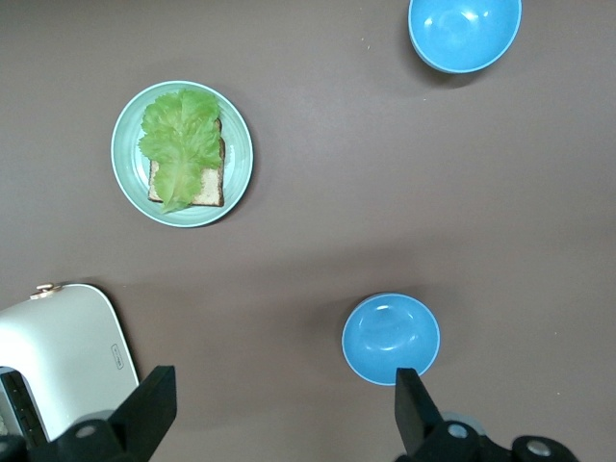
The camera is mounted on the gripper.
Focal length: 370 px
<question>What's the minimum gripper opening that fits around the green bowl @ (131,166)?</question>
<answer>19.7 cm.</answer>
